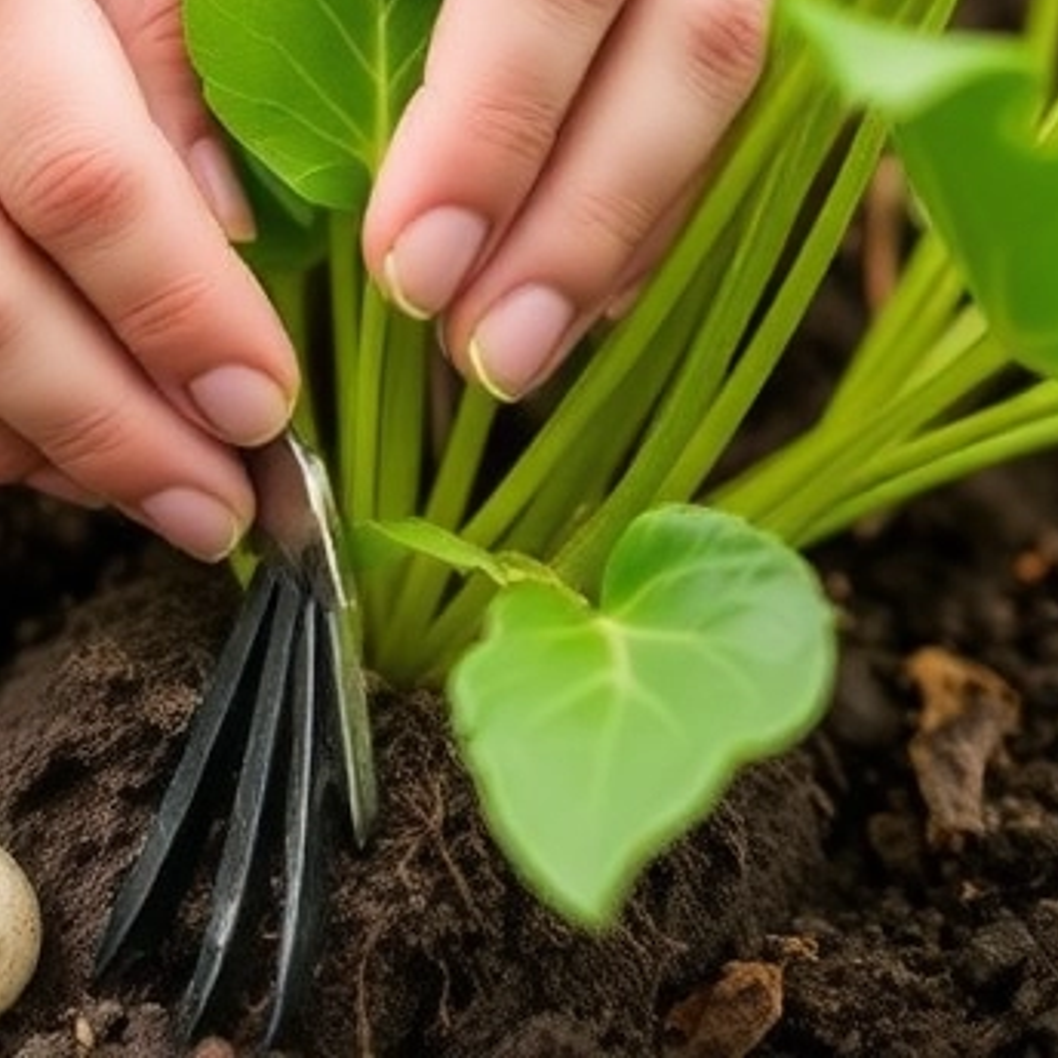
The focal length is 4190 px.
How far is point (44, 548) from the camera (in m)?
0.66
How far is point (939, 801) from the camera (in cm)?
61.7
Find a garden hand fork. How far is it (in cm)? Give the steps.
Position in the image: (269, 755)
Endpoints: (186, 1044), (324, 462)
Apparent size = √((324 − 186)² + (1044 − 462)²) = 598 px
Actual size ≈ 8.2 cm
Depth = focal length × actual size ÷ apparent size = 4190 × 8.2 ÷ 598 = 57.5 cm
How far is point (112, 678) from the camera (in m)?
0.61
